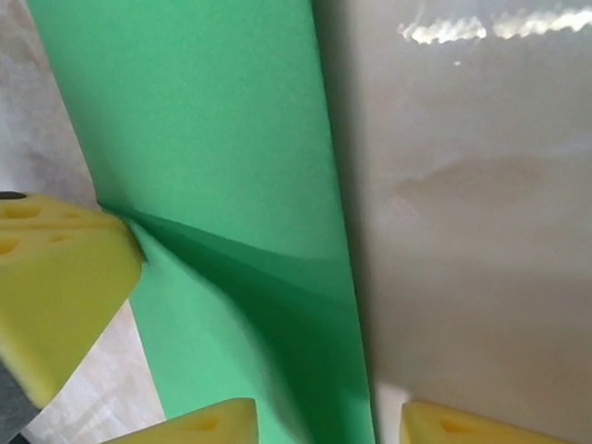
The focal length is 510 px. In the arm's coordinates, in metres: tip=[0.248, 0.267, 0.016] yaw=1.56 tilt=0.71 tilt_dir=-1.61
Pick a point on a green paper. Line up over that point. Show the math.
Green paper: at (176, 25)
Where the gripper would land: (350, 405)
Offset right in the picture ≈ -0.036 m
Offset up in the picture ≈ 0.067 m
Picture right, in the arm's axes = (cos(yaw), sin(yaw)) = (cos(1.56), sin(1.56)) = (0.011, 1.000)
Picture up, in the arm's axes = (-sin(yaw), cos(yaw)) = (-1.000, 0.011)
Move = offset right × picture right + offset up × picture up = -0.036 × (0.011, 1.000) + 0.067 × (-1.000, 0.011) = (-0.067, -0.035) m
New position = tip + move = (0.248, 0.267) + (-0.067, -0.035) = (0.181, 0.232) m
Distance to move = √((-0.067)² + (-0.035)²) = 0.076 m
Lined up before the move (within 0.02 m)? 0.076 ≥ 0.02, so no
